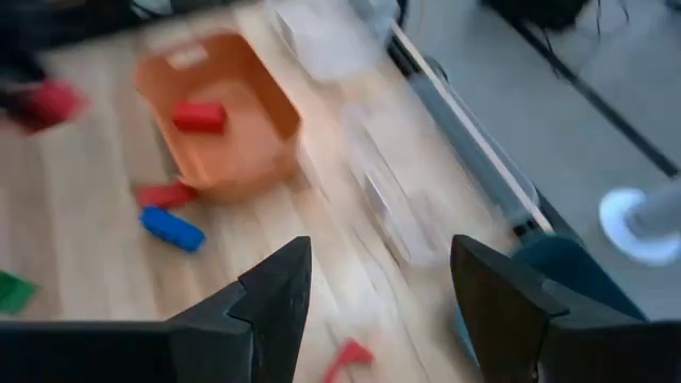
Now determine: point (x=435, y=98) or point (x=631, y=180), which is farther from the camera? Point (x=631, y=180)
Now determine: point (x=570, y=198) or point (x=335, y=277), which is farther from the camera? Point (x=570, y=198)
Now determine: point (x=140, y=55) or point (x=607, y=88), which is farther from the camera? Point (x=607, y=88)
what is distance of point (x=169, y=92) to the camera Approximately 453 millimetres
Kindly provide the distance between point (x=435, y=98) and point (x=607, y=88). Approximately 1750 millimetres
